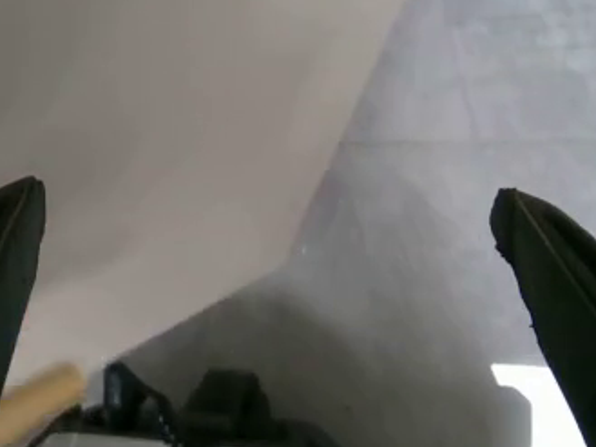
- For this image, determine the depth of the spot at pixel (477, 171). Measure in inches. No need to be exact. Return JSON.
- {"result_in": 27}
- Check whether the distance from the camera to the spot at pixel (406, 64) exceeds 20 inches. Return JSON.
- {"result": true}
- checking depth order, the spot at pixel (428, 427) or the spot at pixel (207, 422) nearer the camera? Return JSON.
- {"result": "spot at pixel (207, 422)"}
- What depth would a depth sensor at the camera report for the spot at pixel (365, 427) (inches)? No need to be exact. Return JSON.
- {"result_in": 29}
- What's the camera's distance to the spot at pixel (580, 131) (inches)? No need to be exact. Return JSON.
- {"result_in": 26}
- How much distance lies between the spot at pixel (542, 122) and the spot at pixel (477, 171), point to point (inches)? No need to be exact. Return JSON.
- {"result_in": 3}
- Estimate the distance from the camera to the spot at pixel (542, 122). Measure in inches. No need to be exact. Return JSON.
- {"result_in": 26}
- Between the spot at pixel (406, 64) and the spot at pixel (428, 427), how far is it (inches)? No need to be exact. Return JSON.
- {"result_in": 17}
